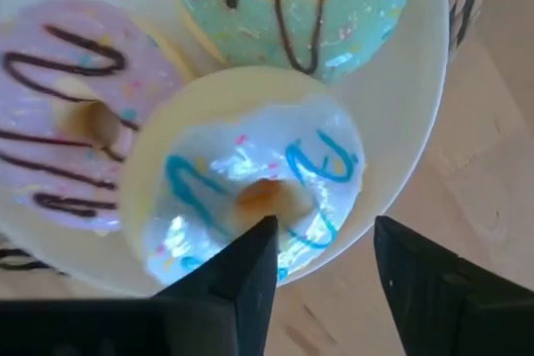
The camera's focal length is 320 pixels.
**Question:** Starting your eye at the green donut at x=304, y=24 in the image and moving it to the pink donut at x=65, y=89, does your gaze move right or left?
**Answer:** left

**Question:** If the green donut at x=304, y=24 had been mistakenly moved to exactly where the pink donut at x=65, y=89 is, which way would it need to go back in the image, right or left?
**Answer:** right

